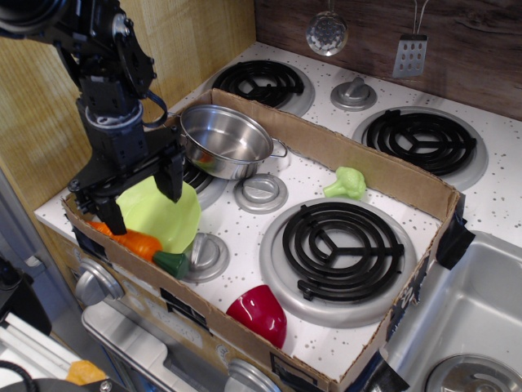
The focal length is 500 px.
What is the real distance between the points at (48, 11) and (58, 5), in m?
0.005
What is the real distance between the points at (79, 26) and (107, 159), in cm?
12.9
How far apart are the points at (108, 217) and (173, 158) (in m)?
0.070
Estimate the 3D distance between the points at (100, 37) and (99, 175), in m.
0.119
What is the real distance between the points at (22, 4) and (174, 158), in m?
0.194
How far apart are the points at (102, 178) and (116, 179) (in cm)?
2.5
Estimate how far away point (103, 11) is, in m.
0.287
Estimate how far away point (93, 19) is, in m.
0.278
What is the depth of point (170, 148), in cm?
41.0
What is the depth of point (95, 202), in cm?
37.5
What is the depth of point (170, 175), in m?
0.419
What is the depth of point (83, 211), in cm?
38.1
